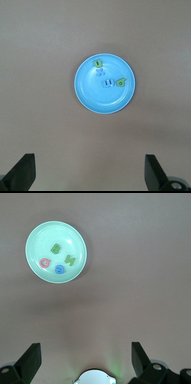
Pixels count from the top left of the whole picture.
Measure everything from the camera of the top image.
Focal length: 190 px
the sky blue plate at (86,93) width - 20.2 cm
